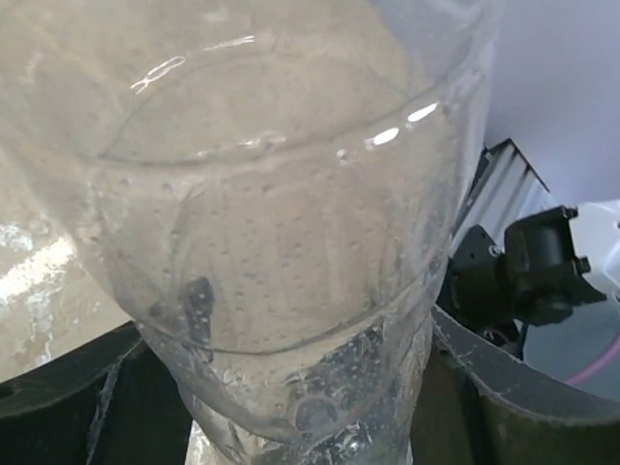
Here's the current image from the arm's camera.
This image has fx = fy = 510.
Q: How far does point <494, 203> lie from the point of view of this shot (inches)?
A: 25.0
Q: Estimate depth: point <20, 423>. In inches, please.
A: 2.2
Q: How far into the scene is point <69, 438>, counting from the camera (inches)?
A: 2.6
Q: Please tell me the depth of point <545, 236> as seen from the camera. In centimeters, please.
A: 41.4
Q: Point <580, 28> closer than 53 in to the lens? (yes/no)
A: Yes
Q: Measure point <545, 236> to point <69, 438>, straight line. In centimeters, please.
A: 41.5
